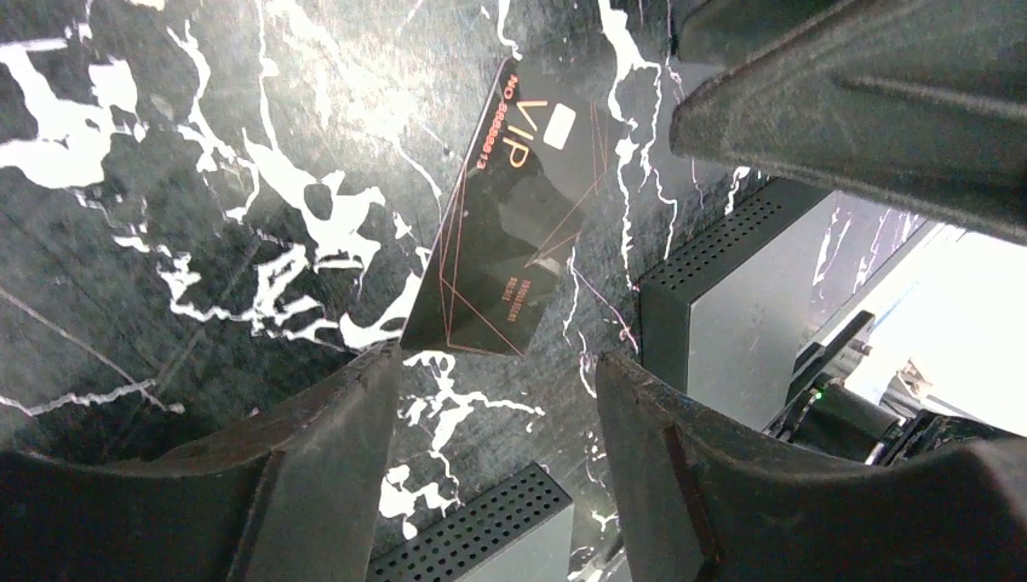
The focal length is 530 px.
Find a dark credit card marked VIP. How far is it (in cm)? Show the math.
Position in the image: (537, 163)
Opposite edges: (467, 350), (564, 91)
Size in pixels = √((564 - 467)² + (350 - 91)²) = 277 px
Actual size ≈ 8.3 cm
Depth = focal length · actual size / size in pixels = 530 · 8.3 / 277 = 15.9 cm
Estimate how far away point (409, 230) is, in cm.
13.7
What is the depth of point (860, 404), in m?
0.397
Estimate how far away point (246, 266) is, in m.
0.115
